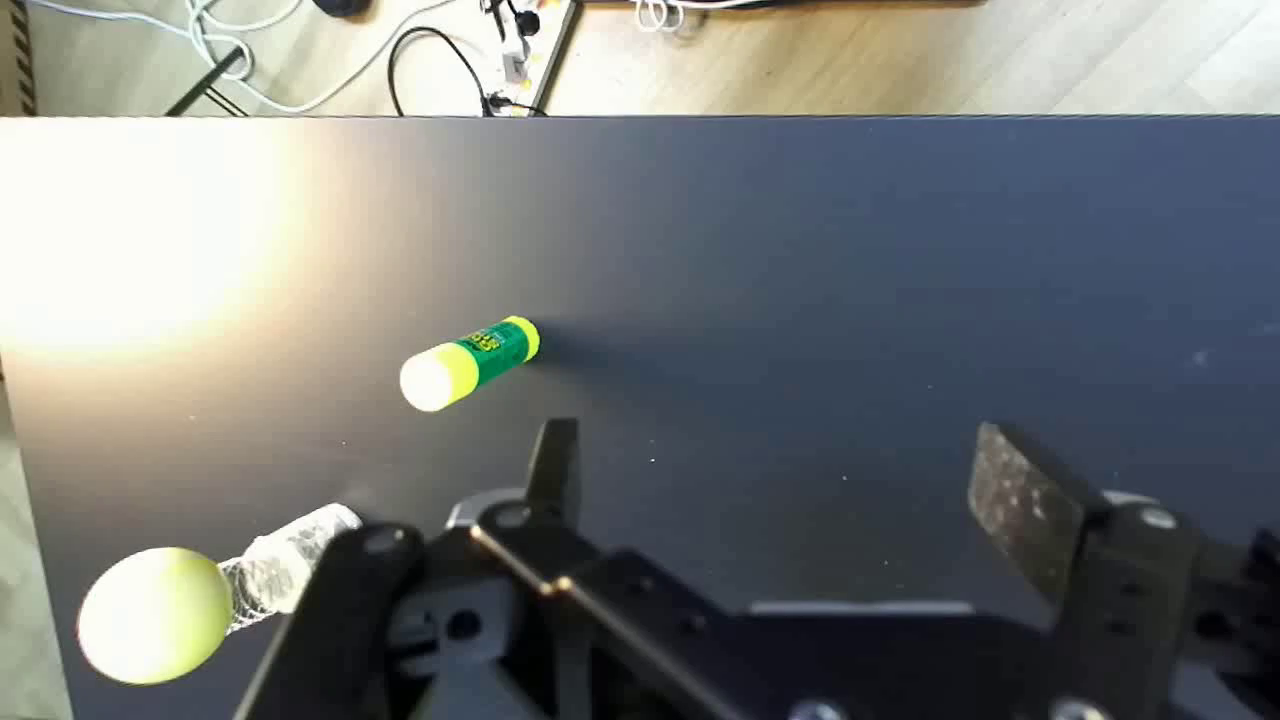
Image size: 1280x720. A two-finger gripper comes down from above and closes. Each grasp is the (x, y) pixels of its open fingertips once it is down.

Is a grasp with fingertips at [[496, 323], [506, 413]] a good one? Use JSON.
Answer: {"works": false, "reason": "misses"}

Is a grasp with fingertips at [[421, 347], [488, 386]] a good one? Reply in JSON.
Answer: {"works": true}

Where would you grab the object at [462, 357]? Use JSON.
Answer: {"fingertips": [[432, 328], [474, 412]]}

